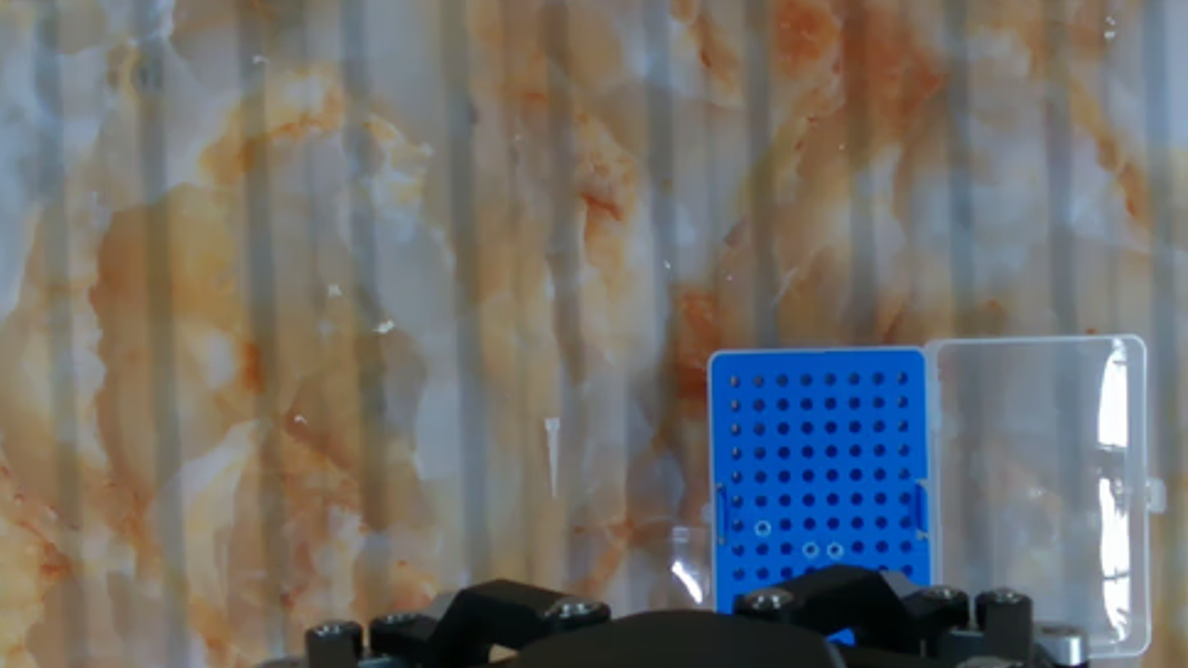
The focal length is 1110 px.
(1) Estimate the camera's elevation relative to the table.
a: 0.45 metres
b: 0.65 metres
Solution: a
